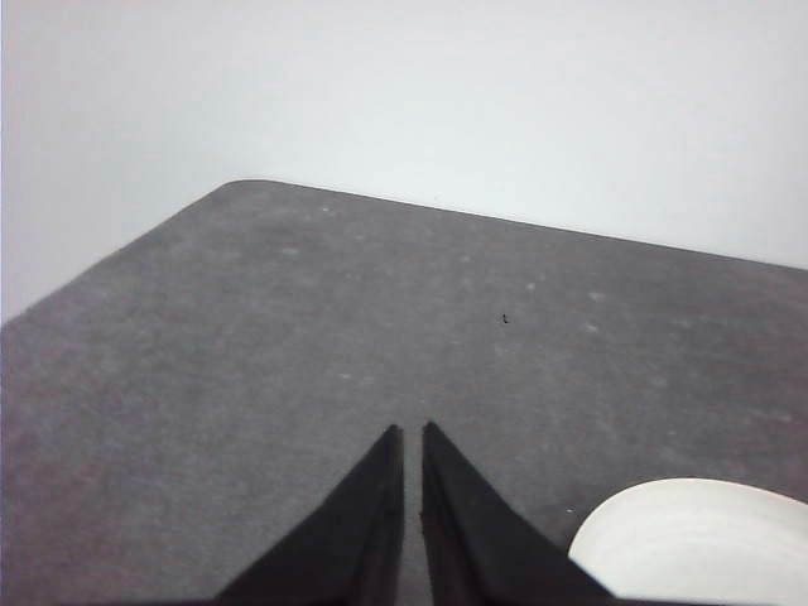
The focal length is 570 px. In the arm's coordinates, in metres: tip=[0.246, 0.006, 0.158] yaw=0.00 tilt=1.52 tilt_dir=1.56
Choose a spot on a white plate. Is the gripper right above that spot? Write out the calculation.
White plate: pixel (701, 544)
Going straight down, the gripper lands: below the picture
Offset right in the picture ≈ 0.166 m
Offset up in the picture ≈ 0.119 m
Picture right, in the arm's axes = (cos(yaw), sin(yaw)) = (cos(0.00), sin(0.00)) = (1.000, 0.000)
Picture up, in the arm's axes = (-sin(yaw), cos(yaw)) = (0.000, 1.000)
Move = offset right × picture right + offset up × picture up = 0.166 × (1.000, 0.000) + 0.119 × (0.000, 1.000) = (0.166, 0.119) m
Target = tip + move = (0.246, 0.006) + (0.166, 0.119) = (0.412, 0.125) m
Length of the move = √(0.166² + 0.119²) = 0.204 m
Lined up (within 0.02 m)? 0.204 ≥ 0.02, so no
